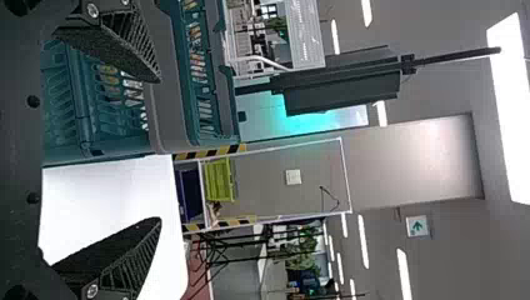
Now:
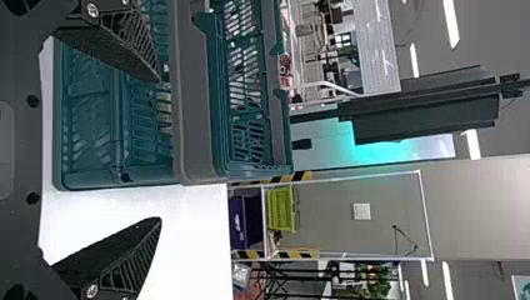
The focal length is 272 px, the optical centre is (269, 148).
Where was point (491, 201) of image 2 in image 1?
[394, 160]
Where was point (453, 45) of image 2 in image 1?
[367, 24]
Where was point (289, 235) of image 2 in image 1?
[227, 205]
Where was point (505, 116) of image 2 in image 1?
[405, 90]
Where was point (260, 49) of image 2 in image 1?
[203, 25]
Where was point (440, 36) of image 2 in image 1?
[357, 15]
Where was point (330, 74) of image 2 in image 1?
[258, 46]
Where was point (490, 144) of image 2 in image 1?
[395, 113]
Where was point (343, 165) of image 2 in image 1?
[274, 136]
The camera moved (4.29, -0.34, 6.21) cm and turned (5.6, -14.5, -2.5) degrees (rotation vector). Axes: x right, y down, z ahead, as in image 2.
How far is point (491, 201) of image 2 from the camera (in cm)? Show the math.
Match in image 1: (394, 160)
Lens distortion: small
Corrected for the turn = (394, 160) rotated by (-5.6, 14.5, 2.5) degrees = (491, 200)
Shift in y = 200 - 201 = -1 px, too small to triangulate
Estimated depth ≈ 186.0 cm
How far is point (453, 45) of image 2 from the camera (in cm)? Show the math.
Match in image 1: (367, 24)
Lens distortion: small
Corrected for the turn = (367, 24) rotated by (-5.6, 14.5, 2.5) degrees = (454, 47)
Shift in y = 47 - 45 = 2 px, too small to triangulate
Estimated depth ≈ 387.5 cm
